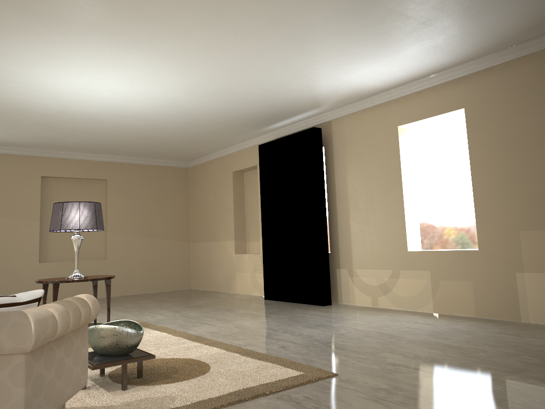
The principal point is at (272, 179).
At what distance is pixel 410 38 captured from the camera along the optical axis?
3.88 meters

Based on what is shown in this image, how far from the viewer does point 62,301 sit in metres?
1.81

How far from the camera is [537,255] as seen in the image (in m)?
3.90

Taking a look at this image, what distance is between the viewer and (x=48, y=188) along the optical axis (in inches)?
296

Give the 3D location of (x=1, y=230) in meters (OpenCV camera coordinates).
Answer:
(-3.97, 0.76, 6.92)

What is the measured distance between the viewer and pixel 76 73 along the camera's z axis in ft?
14.2

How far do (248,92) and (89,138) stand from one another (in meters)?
2.97

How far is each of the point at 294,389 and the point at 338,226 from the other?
3449mm

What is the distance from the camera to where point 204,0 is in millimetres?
3157

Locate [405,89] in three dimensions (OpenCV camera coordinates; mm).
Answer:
(1406, -947, 4990)

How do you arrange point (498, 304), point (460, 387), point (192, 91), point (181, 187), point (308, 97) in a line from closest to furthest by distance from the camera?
point (460, 387)
point (498, 304)
point (192, 91)
point (308, 97)
point (181, 187)

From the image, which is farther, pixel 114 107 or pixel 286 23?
pixel 114 107

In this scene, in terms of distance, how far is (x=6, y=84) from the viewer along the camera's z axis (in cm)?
455

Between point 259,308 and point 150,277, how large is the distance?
3.28m

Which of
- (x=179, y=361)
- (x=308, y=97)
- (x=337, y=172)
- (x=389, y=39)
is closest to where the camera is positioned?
(x=179, y=361)

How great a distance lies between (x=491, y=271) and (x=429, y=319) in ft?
2.28

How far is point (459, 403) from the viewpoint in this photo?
6.85ft

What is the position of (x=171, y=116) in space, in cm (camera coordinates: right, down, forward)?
(-125, -78, 586)

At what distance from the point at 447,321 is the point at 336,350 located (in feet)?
4.78

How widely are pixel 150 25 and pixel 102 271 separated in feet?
17.5

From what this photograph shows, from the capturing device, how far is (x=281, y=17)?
3437 mm

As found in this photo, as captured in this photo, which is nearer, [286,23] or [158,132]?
[286,23]
